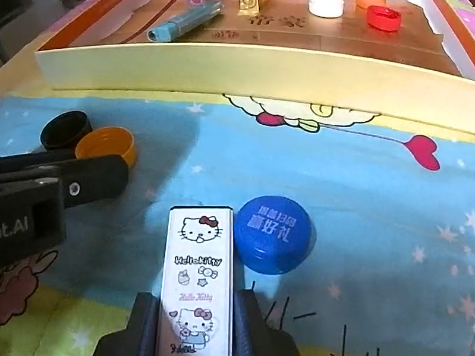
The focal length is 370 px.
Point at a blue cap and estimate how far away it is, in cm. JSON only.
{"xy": [276, 235], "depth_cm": 12.9}
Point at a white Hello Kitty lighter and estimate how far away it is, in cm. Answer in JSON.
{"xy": [198, 305], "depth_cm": 11.8}
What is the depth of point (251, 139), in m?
0.181
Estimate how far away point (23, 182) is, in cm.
9.2
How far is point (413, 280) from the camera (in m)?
0.122
